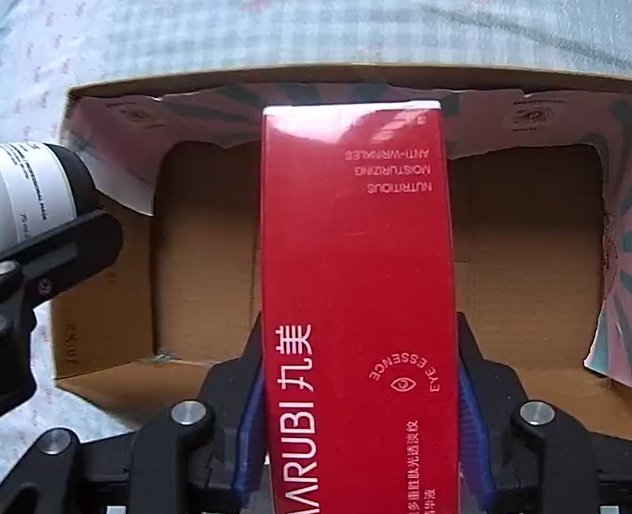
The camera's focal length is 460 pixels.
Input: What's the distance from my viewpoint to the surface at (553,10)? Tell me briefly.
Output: The camera is 24 cm from the surface at (553,10).
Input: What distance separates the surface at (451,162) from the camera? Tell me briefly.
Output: Roughly 26 cm.
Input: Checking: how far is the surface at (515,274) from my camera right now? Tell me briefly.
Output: About 25 cm from the camera.
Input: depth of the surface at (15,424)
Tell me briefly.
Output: The surface at (15,424) sits about 37 cm away.
